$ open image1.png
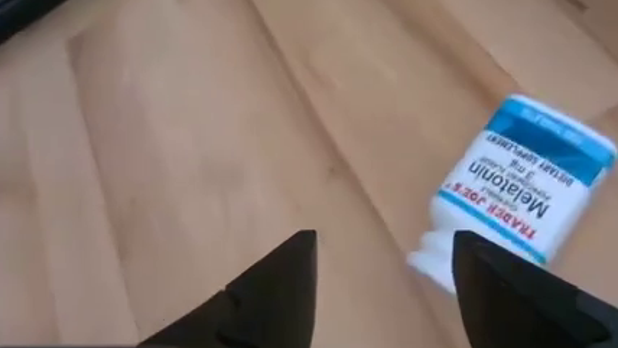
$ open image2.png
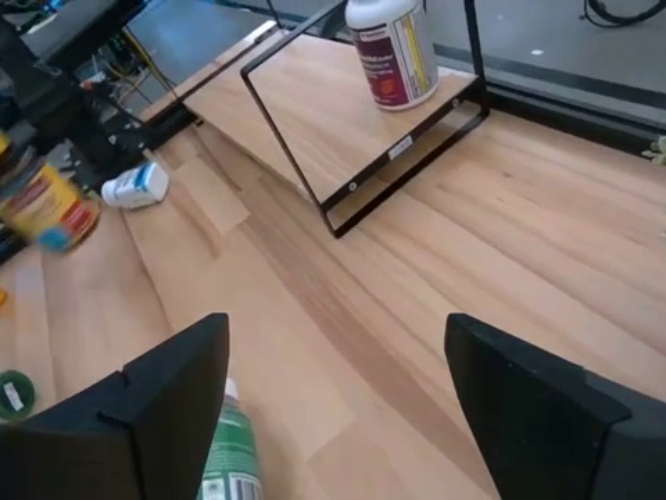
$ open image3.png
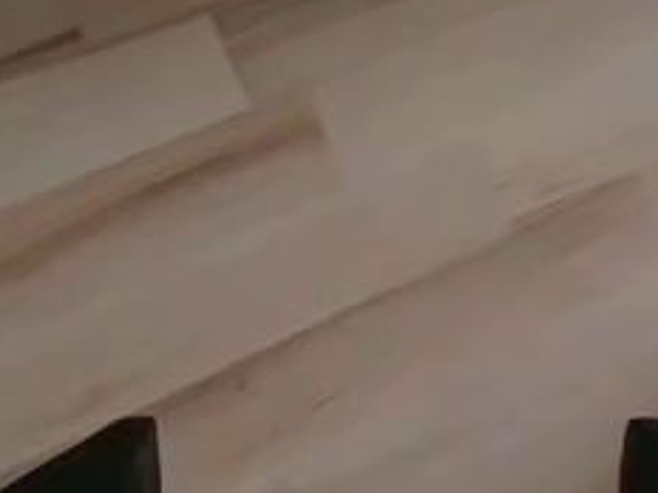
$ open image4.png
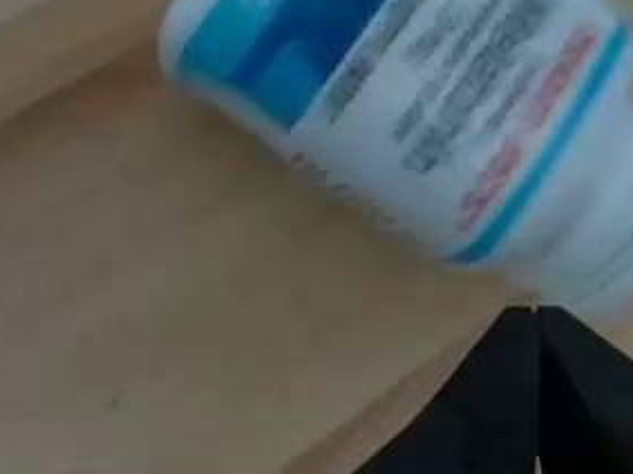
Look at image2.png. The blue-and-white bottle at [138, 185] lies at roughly 57.8 cm from the camera.
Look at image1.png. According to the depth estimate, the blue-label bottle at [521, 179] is 17.0 cm from the camera.
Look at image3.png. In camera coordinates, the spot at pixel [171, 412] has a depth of 36.6 cm.
